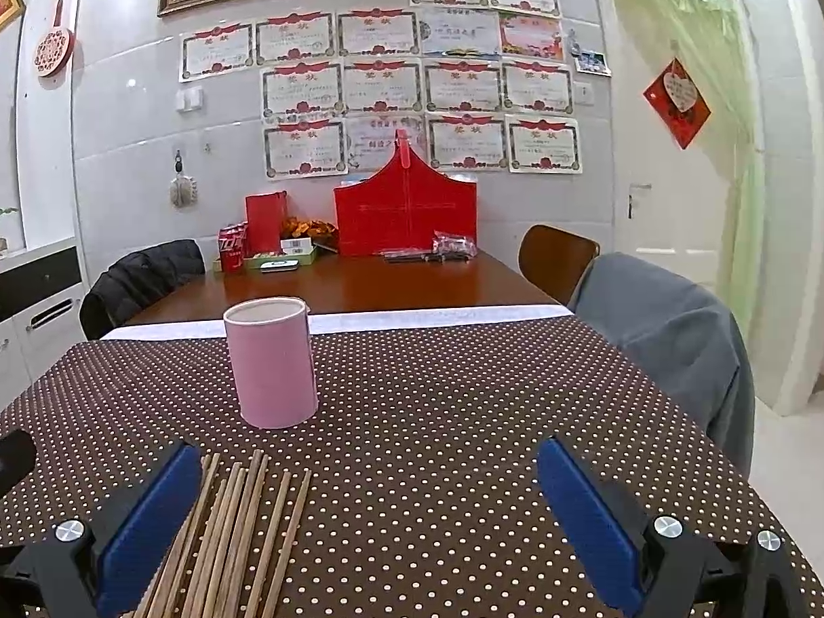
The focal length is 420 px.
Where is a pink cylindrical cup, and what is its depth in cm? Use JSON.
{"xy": [267, 332], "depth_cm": 35.9}
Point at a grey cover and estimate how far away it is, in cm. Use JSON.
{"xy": [666, 323], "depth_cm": 49.0}
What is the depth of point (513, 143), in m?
1.28
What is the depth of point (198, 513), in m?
0.27
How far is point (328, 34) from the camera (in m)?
1.16
